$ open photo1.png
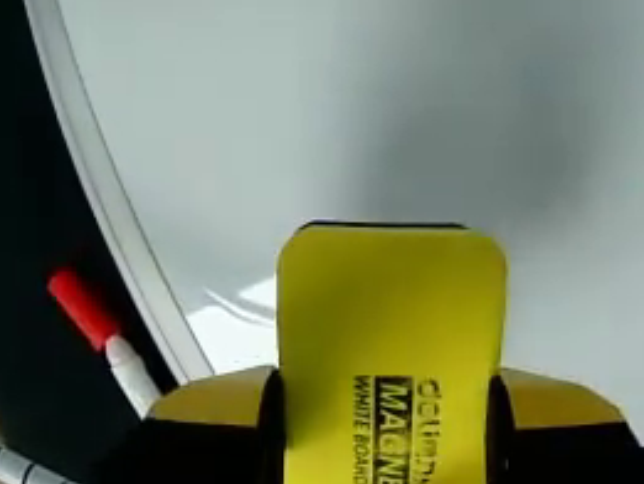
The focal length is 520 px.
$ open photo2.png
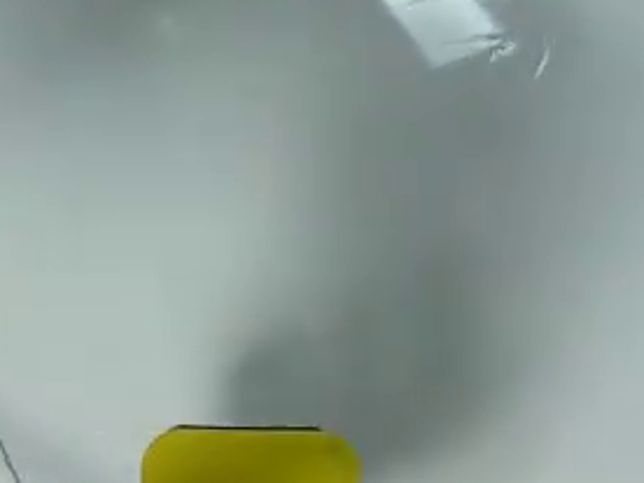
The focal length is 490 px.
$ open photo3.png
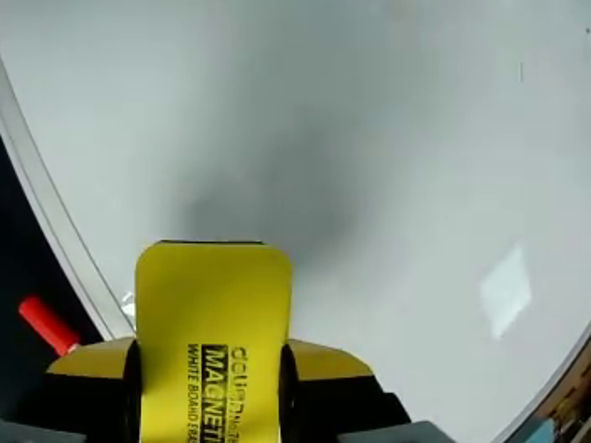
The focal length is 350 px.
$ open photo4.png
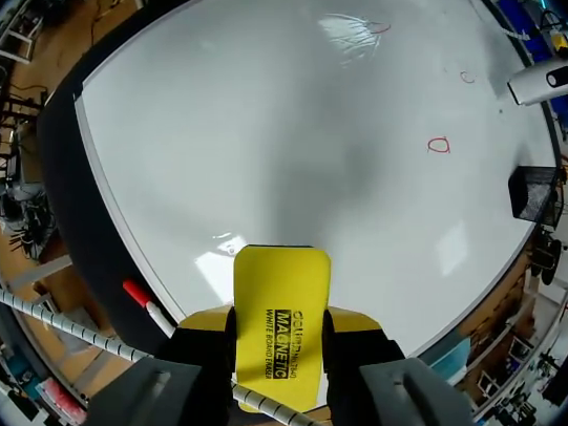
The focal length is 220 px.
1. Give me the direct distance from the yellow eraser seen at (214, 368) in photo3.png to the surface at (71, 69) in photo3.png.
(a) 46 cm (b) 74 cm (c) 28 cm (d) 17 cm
d
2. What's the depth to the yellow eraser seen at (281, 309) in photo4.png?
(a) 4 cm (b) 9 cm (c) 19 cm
b
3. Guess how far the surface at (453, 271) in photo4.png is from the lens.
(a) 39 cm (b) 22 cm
b
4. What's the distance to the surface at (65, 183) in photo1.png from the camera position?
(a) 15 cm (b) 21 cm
b
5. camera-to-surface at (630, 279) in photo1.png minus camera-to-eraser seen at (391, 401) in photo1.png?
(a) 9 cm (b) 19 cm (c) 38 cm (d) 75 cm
a
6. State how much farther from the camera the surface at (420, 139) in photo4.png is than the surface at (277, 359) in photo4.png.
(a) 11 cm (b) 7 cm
a
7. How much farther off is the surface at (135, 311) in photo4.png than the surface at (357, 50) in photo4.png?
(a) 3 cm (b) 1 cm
a
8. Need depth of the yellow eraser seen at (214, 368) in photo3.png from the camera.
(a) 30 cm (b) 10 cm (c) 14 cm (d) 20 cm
b
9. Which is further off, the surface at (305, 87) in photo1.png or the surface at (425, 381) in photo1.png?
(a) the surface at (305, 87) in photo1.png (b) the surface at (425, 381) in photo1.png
a
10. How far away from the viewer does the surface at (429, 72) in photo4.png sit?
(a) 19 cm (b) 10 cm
a
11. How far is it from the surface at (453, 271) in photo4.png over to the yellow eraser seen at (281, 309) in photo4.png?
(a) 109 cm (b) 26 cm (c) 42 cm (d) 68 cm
b
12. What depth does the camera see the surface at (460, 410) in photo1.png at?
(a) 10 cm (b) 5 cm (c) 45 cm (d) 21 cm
a
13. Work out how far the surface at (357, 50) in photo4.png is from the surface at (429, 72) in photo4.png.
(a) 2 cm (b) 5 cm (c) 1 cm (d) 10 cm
d
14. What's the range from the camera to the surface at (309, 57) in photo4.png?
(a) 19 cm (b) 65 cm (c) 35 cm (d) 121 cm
a
